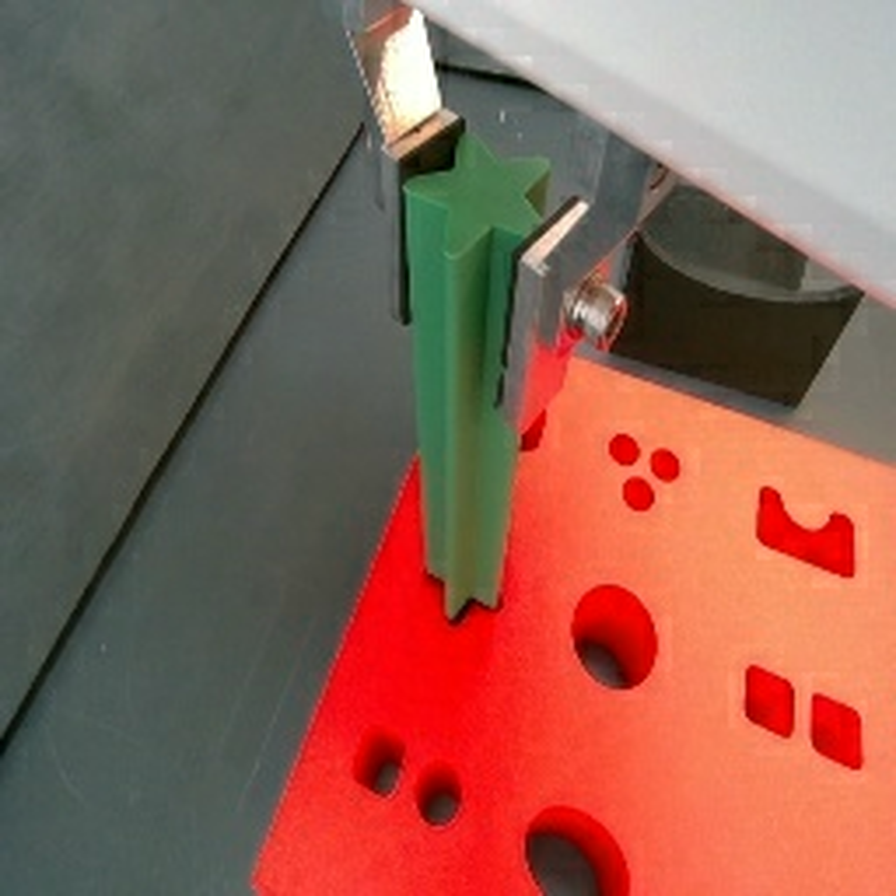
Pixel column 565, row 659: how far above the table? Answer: 1.9 inches
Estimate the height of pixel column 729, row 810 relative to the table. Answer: 1.9 inches
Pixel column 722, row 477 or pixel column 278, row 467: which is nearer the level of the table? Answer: Pixel column 278, row 467
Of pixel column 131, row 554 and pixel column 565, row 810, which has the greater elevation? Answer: Pixel column 565, row 810
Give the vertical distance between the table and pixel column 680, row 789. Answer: 1.9 inches
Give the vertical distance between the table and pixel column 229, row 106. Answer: 2.6 inches
